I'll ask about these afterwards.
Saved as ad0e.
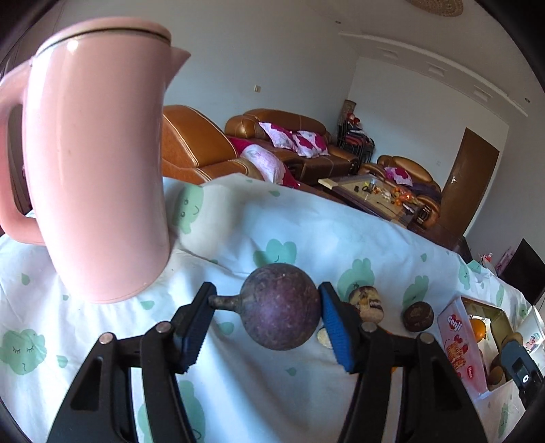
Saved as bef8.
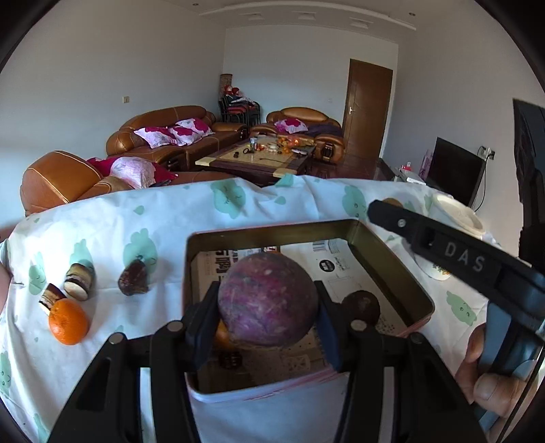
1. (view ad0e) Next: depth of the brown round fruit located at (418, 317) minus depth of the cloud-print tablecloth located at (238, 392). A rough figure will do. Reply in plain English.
The gap is 63 millimetres.
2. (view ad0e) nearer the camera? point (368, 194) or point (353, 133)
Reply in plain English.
Point (368, 194) is closer.
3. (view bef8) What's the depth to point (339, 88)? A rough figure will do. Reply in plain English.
Estimated at 3212 millimetres.
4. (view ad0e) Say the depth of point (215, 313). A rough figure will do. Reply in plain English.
158 millimetres or so.
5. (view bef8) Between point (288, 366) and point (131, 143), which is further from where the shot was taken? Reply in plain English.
Point (131, 143) is more distant.
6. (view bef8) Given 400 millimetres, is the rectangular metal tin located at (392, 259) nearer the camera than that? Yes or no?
Yes
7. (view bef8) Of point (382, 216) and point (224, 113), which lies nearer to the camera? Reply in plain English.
Point (382, 216) is closer.
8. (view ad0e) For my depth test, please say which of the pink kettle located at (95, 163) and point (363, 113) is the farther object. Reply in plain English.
Point (363, 113) is deeper.
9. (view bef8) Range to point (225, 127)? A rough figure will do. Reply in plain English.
3083 millimetres or so.
